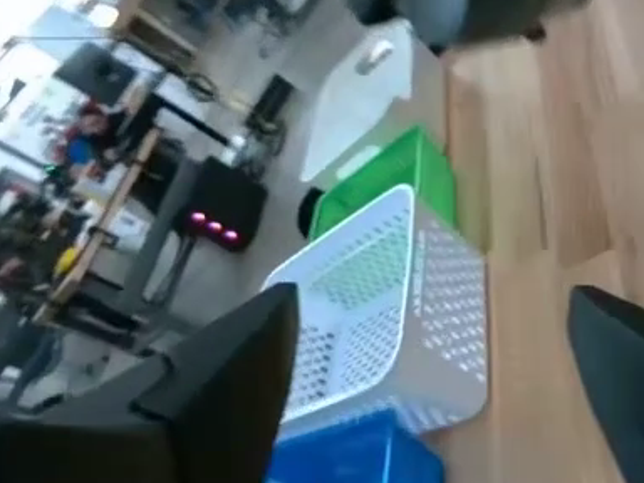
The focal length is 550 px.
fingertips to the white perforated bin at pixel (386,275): 34.0 centimetres
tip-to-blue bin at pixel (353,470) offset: Left by 4.1 centimetres, then down by 23.8 centimetres, then forward by 20.0 centimetres
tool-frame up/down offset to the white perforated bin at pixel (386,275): Down by 14.0 centimetres
